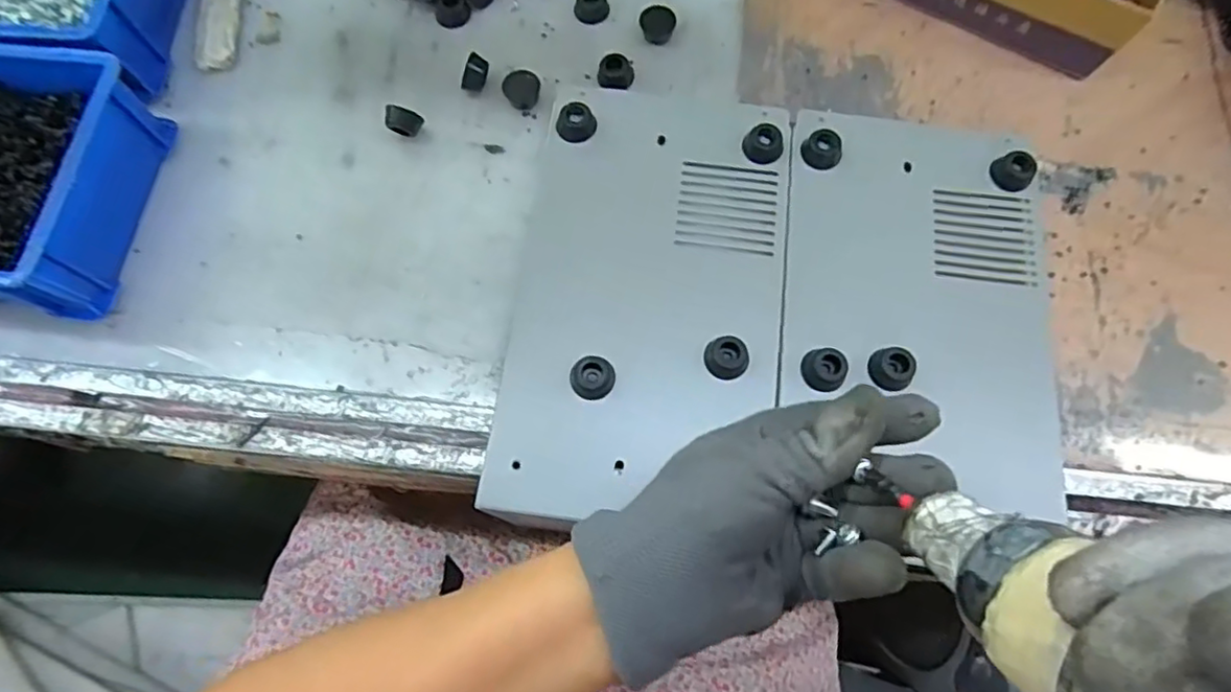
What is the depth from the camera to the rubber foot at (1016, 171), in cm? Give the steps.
Edges: (988, 171), (1037, 171)
Physical size parallel to the image plane: about 3.0 cm
Size in pixels = 1037 - 988 = 49 px
Focal length: about 650 px
Distance = focal length * physical size / size in pixels = 650 * 3.0 / 49 = 39.8 cm
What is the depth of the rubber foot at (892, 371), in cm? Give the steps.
Edges: (867, 369), (916, 369)
Physical size parallel to the image plane: about 2.7 cm
Size in pixels = 916 - 867 = 49 px
Distance = focal length * physical size / size in pixels = 650 * 2.7 / 49 = 35.8 cm
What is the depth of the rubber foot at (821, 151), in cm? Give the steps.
Edges: (800, 149), (842, 149)
Physical size parallel to the image plane: about 2.6 cm
Size in pixels = 842 - 800 = 42 px
Distance = focal length * physical size / size in pixels = 650 * 2.6 / 42 = 40.2 cm
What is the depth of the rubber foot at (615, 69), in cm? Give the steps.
Edges: (597, 73), (634, 72)
Physical size parallel to the image plane: about 2.5 cm
Size in pixels = sqrt((634 - 597)^2 + (73 - 72)^2) = 37 px
Distance = focal length * physical size / size in pixels = 650 * 2.5 / 37 = 43.9 cm
